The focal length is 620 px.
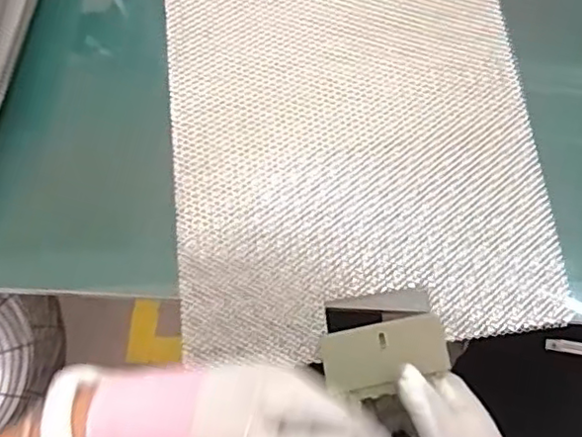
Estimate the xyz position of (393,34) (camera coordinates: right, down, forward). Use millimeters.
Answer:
(86, -153, 499)

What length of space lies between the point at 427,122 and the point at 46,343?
0.826 m

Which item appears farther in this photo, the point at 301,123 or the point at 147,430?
the point at 301,123

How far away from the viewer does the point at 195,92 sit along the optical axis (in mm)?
503

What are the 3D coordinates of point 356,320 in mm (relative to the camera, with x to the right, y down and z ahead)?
(48, 73, 441)

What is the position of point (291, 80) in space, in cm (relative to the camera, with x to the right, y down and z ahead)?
(0.3, -11.1, 50.1)

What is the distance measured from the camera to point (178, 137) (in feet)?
1.614

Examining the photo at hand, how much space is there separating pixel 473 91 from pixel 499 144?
0.049 metres

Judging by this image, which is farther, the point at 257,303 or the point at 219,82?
the point at 219,82

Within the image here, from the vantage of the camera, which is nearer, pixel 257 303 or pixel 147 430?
pixel 147 430

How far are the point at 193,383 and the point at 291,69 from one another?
27.3cm

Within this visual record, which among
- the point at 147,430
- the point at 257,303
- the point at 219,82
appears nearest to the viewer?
the point at 147,430

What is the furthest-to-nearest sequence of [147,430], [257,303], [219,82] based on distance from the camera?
[219,82], [257,303], [147,430]

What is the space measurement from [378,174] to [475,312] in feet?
0.421

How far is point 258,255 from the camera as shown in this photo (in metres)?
0.467

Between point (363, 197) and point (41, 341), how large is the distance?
30.72 inches

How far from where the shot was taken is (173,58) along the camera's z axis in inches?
20.34

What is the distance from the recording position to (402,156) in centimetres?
47.3

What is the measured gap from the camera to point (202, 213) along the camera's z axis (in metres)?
0.475

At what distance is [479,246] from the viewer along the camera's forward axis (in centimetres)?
44.6

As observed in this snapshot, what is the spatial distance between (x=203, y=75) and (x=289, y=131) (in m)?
0.082

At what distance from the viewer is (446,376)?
0.425 meters

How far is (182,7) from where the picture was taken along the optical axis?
1.722 ft
